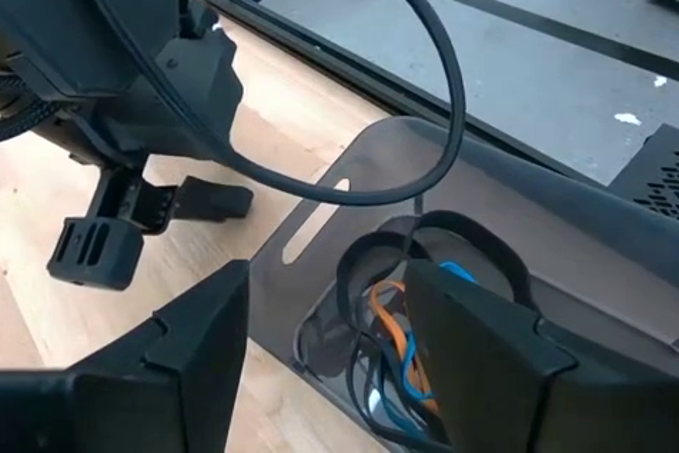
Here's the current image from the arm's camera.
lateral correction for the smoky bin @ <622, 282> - right
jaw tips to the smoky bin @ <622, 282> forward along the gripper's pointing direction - 10.7 cm
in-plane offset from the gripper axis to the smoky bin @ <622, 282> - right 16.2 cm, down 6.5 cm
